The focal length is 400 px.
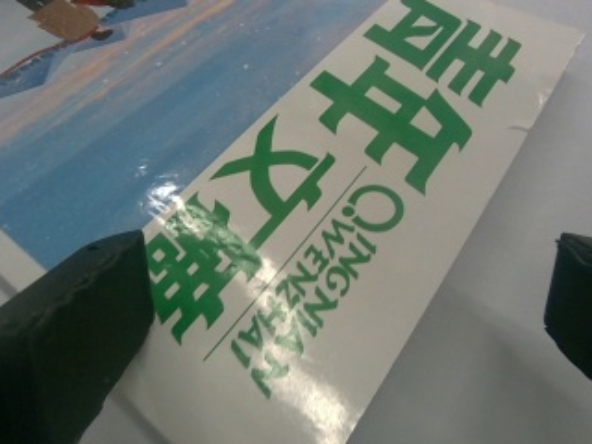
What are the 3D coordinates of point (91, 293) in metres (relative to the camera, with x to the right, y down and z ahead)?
(-0.034, 0.012, 0.067)

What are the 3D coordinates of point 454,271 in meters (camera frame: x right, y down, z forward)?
(0.045, 0.014, 0.113)

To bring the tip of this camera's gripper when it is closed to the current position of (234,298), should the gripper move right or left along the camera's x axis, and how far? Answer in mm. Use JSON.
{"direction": "left", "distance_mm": 29}

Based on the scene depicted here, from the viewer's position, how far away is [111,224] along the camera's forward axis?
113 millimetres

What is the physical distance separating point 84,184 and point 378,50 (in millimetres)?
108

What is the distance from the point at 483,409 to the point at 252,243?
0.070 m

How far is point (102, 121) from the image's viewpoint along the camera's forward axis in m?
0.135

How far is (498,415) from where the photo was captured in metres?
0.093

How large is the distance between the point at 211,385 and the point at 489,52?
14.0 centimetres

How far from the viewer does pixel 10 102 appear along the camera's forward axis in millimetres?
143

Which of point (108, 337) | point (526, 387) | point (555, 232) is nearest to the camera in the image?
point (108, 337)

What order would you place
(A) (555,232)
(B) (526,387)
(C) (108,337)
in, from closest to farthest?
(C) (108,337) → (B) (526,387) → (A) (555,232)

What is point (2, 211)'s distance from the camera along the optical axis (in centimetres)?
12.1

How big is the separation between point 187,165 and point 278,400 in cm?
7.4

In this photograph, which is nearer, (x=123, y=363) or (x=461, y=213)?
(x=123, y=363)

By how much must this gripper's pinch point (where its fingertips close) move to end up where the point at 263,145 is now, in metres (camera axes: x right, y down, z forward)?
(-0.023, -0.030, 0.012)

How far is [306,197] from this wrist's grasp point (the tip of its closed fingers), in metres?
0.017

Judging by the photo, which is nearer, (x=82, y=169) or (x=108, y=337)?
(x=108, y=337)

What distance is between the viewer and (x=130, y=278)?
77 millimetres

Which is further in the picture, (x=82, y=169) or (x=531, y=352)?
(x=82, y=169)

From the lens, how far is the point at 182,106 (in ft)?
0.445

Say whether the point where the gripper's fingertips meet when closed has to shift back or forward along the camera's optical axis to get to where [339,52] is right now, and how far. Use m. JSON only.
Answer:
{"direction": "forward", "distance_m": 0.032}

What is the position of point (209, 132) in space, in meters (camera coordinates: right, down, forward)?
(-0.027, -0.029, 0.129)

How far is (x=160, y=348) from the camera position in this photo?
0.273 feet

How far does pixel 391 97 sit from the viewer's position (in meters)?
0.132

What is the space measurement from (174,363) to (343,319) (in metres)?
0.039

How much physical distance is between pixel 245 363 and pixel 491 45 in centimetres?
13.7
